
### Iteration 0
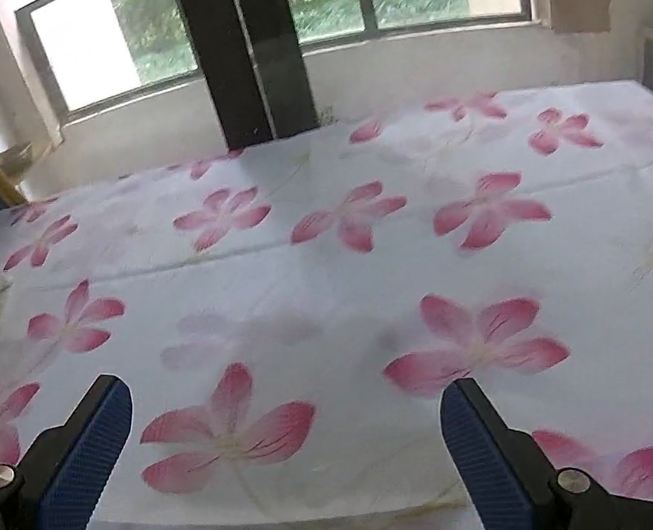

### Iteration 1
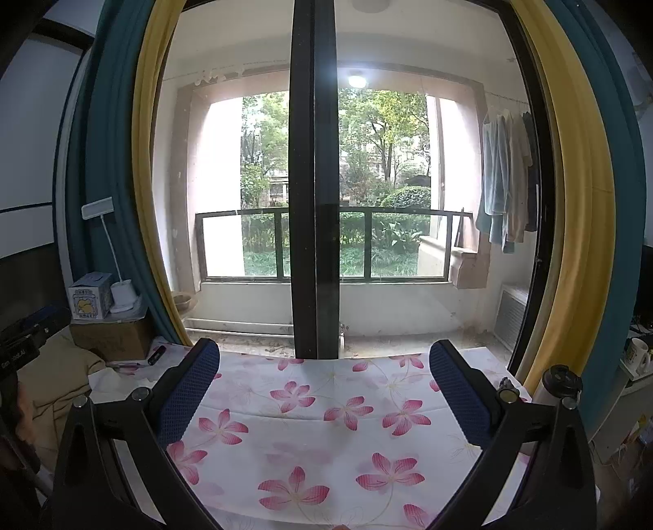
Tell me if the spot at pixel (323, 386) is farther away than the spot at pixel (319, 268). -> no
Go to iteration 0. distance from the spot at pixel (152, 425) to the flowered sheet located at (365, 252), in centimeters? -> 19.5
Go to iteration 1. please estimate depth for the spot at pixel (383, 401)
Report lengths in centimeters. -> 47.0
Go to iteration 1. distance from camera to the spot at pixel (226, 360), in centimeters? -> 62.4
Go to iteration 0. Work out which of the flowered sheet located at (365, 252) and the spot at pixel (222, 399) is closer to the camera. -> spot at pixel (222, 399)
